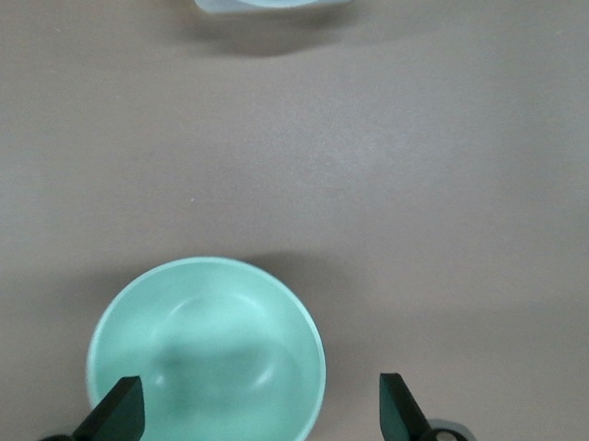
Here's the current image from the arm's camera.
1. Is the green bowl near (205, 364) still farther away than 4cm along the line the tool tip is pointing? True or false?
true
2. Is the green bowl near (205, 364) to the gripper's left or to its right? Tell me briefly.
Left.
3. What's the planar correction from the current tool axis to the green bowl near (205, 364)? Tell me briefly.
Go 4.4cm left and 3.9cm down.
